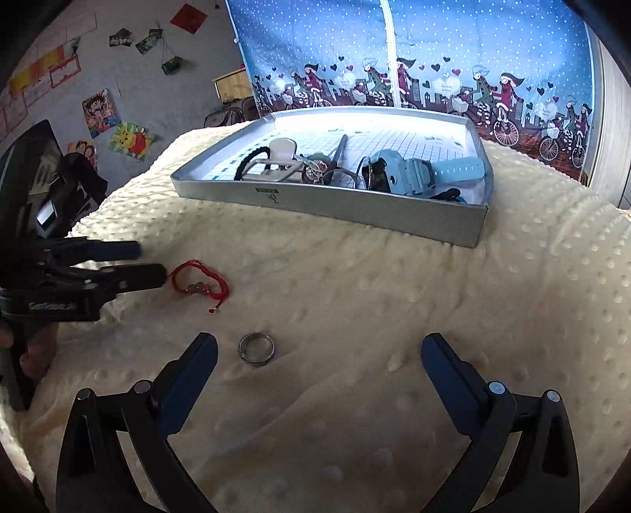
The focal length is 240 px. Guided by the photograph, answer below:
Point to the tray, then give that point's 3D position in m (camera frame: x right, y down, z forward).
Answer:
(355,205), at (0.026, -0.042, 0.163)

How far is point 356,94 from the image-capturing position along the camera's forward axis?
2.451ft

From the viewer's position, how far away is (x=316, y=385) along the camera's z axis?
10.4cm

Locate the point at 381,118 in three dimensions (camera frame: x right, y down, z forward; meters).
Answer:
(0.100, -0.228, 0.315)

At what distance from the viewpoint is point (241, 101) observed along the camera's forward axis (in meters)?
1.11

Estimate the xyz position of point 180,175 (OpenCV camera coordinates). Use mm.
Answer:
(-187, -125, 278)

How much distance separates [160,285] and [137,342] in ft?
0.15

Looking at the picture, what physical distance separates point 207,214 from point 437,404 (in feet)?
0.79

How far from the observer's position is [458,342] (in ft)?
0.35

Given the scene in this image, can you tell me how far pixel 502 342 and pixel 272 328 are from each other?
0.13 metres

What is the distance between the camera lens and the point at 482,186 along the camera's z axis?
15.5 cm

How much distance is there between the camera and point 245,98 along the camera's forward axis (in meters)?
1.11

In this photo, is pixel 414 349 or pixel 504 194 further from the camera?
pixel 504 194

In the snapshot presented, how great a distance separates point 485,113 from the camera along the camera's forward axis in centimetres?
53.1

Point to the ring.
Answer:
(256, 349)

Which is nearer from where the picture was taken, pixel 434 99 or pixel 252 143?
pixel 252 143

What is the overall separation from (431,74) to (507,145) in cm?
35.0

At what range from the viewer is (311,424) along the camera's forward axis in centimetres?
8.9

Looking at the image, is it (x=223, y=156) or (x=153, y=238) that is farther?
(x=223, y=156)
